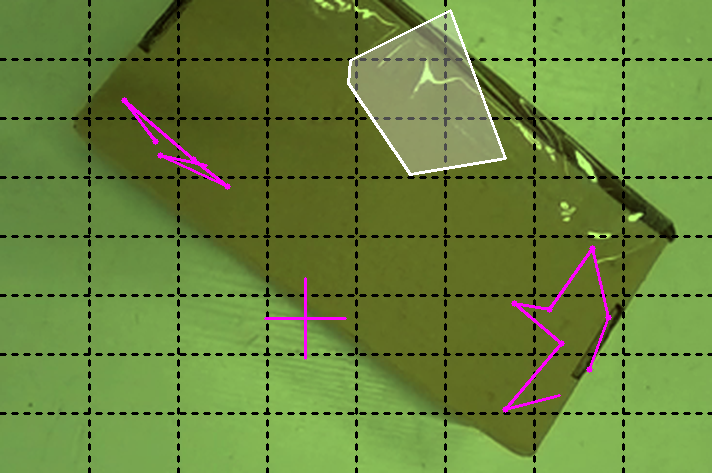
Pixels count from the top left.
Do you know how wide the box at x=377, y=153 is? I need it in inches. 3.9 inches.
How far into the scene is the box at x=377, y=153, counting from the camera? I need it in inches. 9.6 inches.
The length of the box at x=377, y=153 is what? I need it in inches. 6.9 inches.
